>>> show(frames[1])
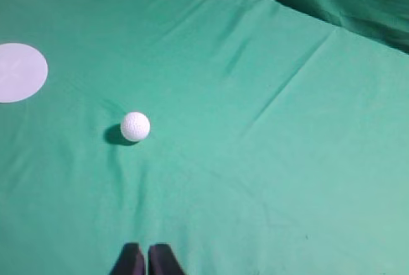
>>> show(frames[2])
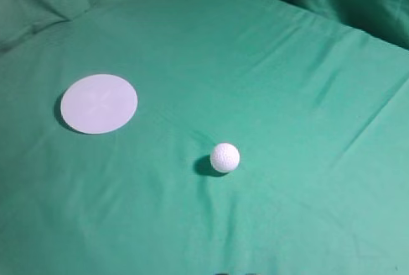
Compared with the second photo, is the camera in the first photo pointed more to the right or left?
right
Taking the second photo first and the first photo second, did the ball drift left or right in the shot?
left
